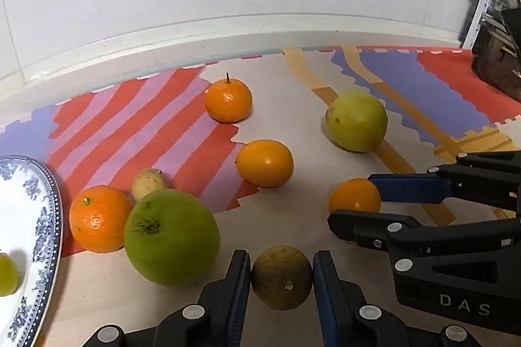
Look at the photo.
**If a card slides sideways across the lens and the small brownish-green fruit at (281, 285) is still visible after the big green apple at (171, 238) is hidden, which side did the card come from, left or right?**
left

**Setting something down next to the big green apple at (171, 238) but not between the yellow-green apple at (356, 121) and the big green apple at (171, 238), which side of the big green apple at (171, 238) should it go, left or right?**
left

**If the yellow-green apple at (356, 121) were pushed sideways toward the image's middle, would it go right or left?**
left

